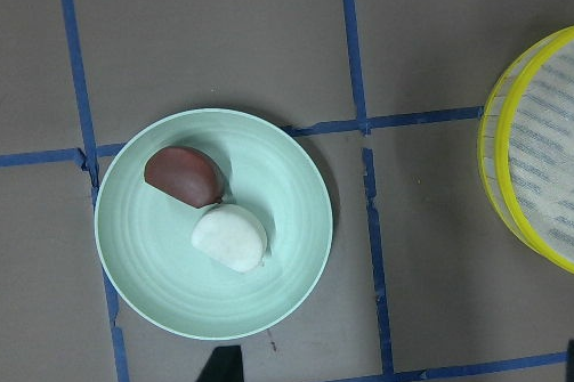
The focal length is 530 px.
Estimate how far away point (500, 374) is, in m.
0.504
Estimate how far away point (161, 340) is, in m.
0.487
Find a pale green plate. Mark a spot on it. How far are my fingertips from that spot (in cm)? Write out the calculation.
Where the fingertips would meet: pixel (401, 358), depth ≈ 16.0 cm
Pale green plate: pixel (176, 286), depth ≈ 47.6 cm
Forward = object depth - fingertip depth = 47.6 - 16.0 = 31.6 cm
Right of the fingertips ≈ -17.8 cm
Down from the fingertips ≈ 4.9 cm
Distance = sqrt(forward^2 + right^2 + down^2) = sqrt(31.6^2 + (-17.8)^2 + 4.9^2) = 36.6 cm
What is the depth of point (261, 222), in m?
0.479
